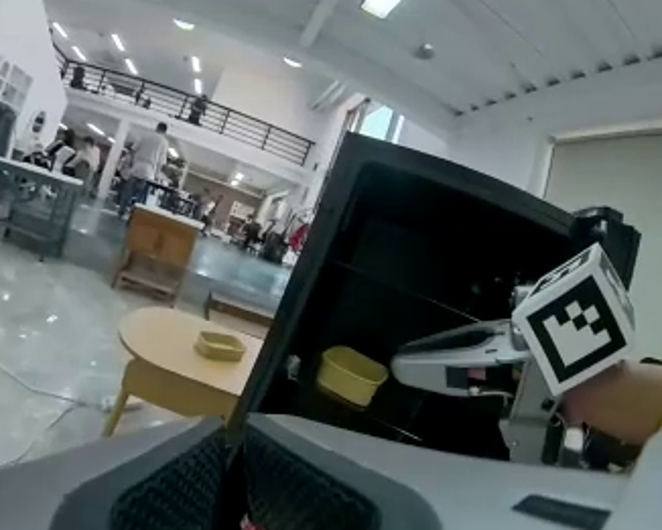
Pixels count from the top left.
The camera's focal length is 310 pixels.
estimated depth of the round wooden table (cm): 89
